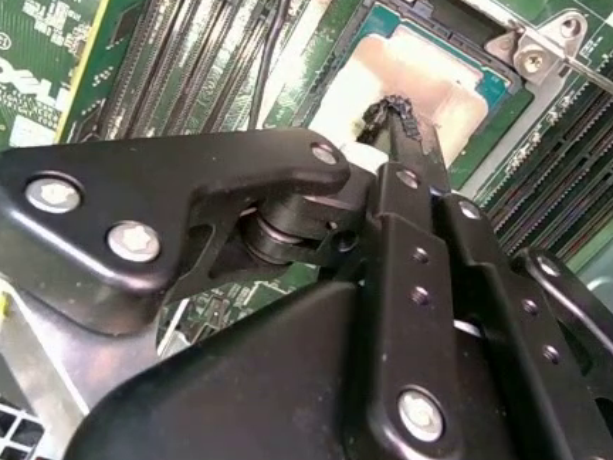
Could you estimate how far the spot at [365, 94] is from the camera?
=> 15.8 centimeters
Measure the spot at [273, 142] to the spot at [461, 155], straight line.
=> 8.4 centimeters
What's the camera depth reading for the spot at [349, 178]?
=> 11.8 centimeters
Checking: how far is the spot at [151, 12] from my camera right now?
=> 15.4 centimeters
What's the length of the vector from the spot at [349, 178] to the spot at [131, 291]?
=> 6.0 centimeters
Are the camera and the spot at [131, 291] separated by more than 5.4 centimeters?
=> yes
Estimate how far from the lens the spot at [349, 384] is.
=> 7.2 centimeters
